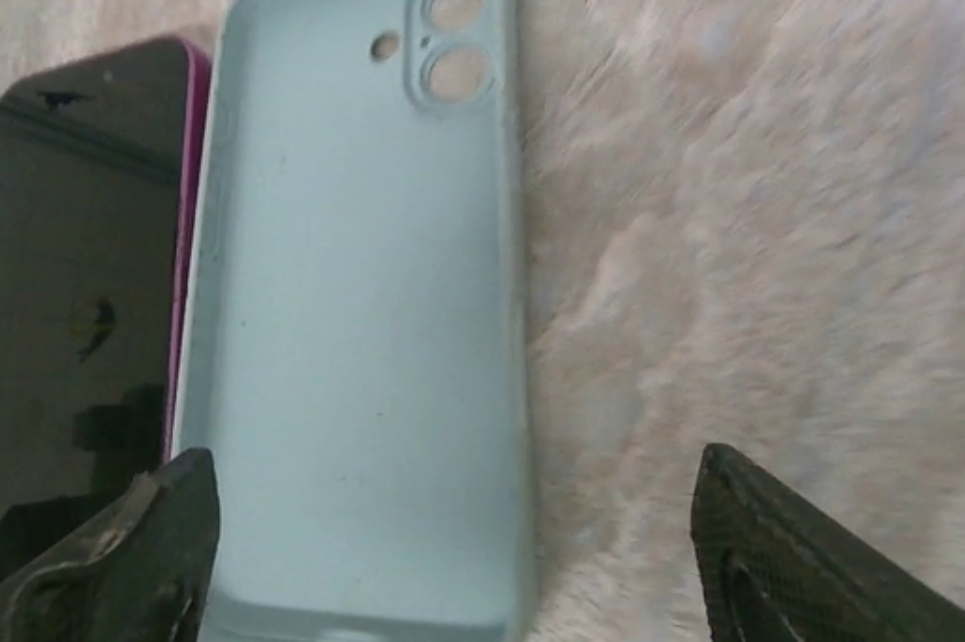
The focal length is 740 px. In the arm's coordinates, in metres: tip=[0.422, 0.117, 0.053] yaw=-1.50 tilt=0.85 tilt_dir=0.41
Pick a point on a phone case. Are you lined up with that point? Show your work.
Phone case: pixel (353, 385)
Spot straight below the gripper: (541, 482)
Offset right in the image ≈ -0.038 m
Offset up in the image ≈ 0.019 m
Image right, in the arm's axes = (cos(yaw), sin(yaw)) = (cos(-1.50), sin(-1.50)) = (0.071, -0.997)
Image up, in the arm's axes = (-sin(yaw), cos(yaw)) = (0.997, 0.071)
Move = offset right × image right + offset up × image up = -0.038 × (0.071, -0.997) + 0.019 × (0.997, 0.071) = (0.016, 0.039) m
New position = tip + move = (0.422, 0.117) + (0.016, 0.039) = (0.438, 0.156) m
Length of the move = √(0.016² + 0.039²) = 0.042 m
Lined up (within 0.02 m)? 0.042 ≥ 0.02, so no
